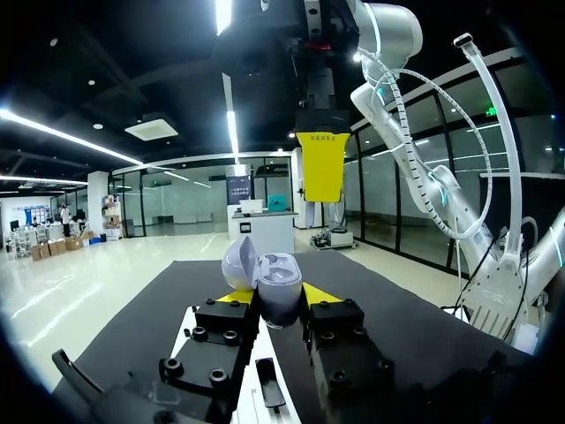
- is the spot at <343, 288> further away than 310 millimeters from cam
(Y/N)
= Y.
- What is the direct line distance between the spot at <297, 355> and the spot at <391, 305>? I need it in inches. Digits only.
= 8.9
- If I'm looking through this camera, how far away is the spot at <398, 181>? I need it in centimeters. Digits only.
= 259.3
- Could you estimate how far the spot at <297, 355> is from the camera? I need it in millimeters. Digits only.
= 213
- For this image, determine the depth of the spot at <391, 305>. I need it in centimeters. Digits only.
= 30.9
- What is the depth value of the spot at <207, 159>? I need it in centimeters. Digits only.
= 454.5
